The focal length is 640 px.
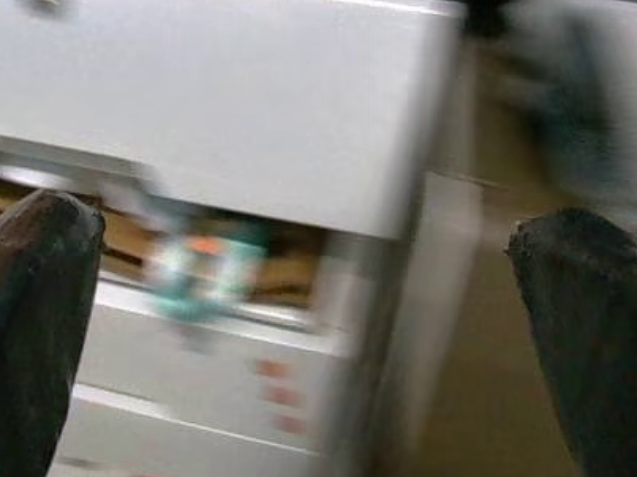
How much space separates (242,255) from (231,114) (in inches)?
4.95

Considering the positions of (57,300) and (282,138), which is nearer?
(57,300)

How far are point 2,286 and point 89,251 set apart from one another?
0.02 metres

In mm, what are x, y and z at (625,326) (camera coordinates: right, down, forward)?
(34, 10, 76)

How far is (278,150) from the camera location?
35.8 cm

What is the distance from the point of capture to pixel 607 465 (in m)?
0.08

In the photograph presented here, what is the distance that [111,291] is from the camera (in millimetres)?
485

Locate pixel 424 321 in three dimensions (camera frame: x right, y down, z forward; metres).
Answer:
(0.036, 0.029, 0.231)

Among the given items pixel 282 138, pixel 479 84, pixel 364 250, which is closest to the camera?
pixel 479 84

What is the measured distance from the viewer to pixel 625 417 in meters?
0.08

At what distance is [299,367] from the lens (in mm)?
505

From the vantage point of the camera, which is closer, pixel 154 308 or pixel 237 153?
pixel 237 153

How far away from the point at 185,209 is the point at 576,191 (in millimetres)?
265

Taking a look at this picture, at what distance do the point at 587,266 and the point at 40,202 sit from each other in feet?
0.23

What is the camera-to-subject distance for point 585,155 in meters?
0.22

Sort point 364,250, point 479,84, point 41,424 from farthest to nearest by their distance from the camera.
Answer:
1. point 364,250
2. point 479,84
3. point 41,424

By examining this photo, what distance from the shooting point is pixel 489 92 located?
0.913ft

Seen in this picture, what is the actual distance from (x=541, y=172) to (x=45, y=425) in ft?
0.64

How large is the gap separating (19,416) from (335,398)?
0.47m

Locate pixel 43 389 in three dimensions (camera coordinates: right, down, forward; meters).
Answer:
(-0.032, 0.018, 0.074)

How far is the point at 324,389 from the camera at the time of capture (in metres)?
0.52

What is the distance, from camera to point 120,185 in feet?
1.33

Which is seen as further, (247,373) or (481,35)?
(247,373)
